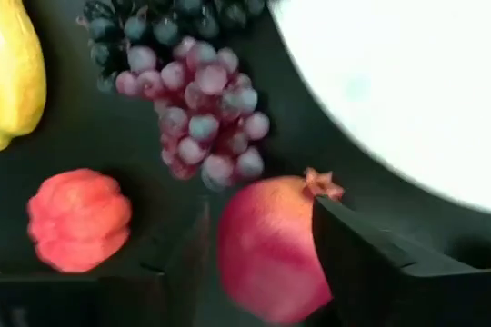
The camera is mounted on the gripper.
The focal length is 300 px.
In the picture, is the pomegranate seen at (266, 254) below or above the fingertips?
below
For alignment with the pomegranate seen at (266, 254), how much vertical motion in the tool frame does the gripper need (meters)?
down by 0.038
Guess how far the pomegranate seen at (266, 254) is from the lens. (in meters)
0.144
